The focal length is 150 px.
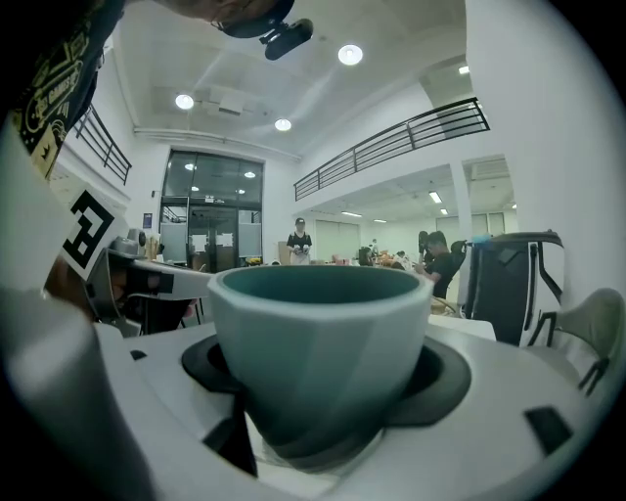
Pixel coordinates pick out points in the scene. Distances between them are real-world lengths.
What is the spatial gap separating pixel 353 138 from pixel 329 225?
12.802 feet

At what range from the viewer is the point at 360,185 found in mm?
3227

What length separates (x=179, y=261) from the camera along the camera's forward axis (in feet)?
12.44

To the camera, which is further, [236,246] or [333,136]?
[236,246]

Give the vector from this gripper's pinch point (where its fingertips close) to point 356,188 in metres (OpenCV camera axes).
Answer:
(0.924, -1.474, 3.217)

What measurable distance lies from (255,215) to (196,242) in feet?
7.62

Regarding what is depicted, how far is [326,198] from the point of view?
13.941 feet

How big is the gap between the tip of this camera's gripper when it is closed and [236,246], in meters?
5.65

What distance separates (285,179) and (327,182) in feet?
7.32

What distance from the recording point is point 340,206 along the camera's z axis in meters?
4.95

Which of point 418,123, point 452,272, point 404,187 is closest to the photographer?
point 452,272

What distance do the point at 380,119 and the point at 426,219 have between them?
13.435ft

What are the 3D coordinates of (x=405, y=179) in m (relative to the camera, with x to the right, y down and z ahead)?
(1.750, -1.375, 2.570)

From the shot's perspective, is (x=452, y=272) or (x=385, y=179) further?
(x=385, y=179)

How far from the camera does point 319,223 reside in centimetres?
653.6

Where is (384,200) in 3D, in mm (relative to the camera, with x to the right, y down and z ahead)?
(1947, -1401, 3997)

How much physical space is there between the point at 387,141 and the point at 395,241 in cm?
438.8

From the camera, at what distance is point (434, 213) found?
481.4 centimetres

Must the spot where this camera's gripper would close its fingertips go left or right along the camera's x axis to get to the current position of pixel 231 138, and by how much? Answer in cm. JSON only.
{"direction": "left", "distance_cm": 294.4}

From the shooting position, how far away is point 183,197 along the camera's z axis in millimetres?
3750

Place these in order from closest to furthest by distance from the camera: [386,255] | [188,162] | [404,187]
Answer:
[404,187] < [188,162] < [386,255]

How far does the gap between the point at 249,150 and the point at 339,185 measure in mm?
3853

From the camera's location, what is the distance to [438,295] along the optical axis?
122.4cm

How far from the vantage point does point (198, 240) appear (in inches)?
163.25

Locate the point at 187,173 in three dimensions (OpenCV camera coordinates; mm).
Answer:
(-4387, -2515, 3745)

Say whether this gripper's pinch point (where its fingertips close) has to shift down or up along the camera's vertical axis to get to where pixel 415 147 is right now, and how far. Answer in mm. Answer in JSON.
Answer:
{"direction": "up", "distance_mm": 1994}
